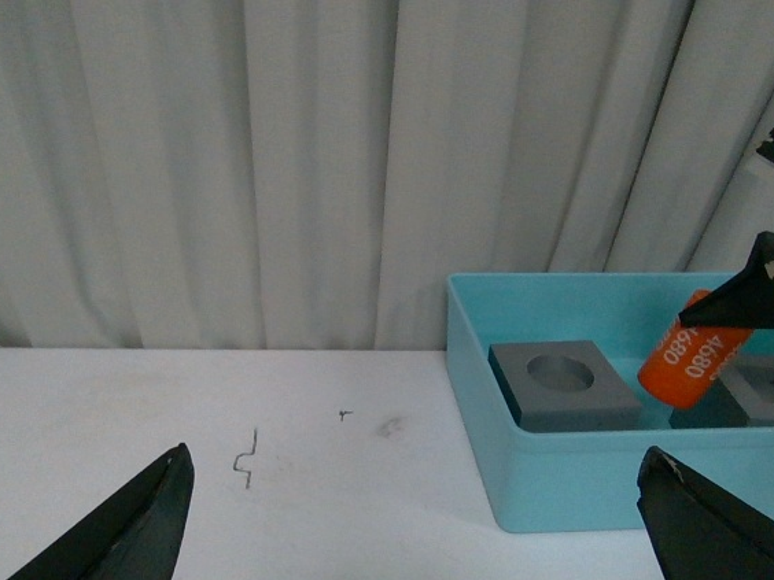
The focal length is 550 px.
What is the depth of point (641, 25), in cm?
41.5
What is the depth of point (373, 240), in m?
0.52
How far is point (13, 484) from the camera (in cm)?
43.0
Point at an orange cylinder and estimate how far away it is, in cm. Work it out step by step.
Position in the image: (677, 373)
Edges: (657, 397), (713, 327)
Span in the image = sqrt((713 - 657)^2 + (397 - 327)^2) = 90 px
Actual span ≈ 6.5 cm
Distance = focal length * actual span / span in the image = 550 * 6.5 / 90 = 39.7 cm
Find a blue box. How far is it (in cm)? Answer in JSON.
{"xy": [555, 480], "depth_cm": 35.8}
